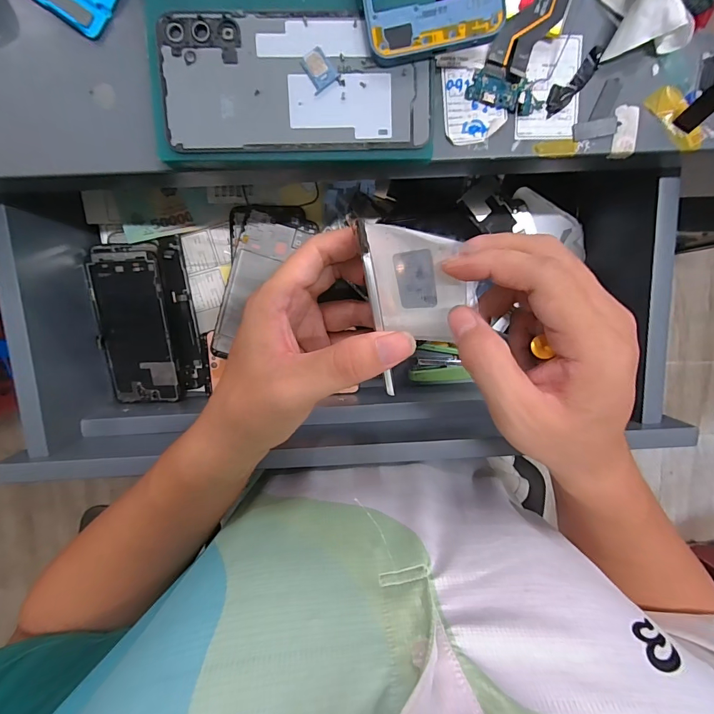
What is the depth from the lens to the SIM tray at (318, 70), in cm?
21.7
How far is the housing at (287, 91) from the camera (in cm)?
22.0
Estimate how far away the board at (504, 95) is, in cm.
23.8
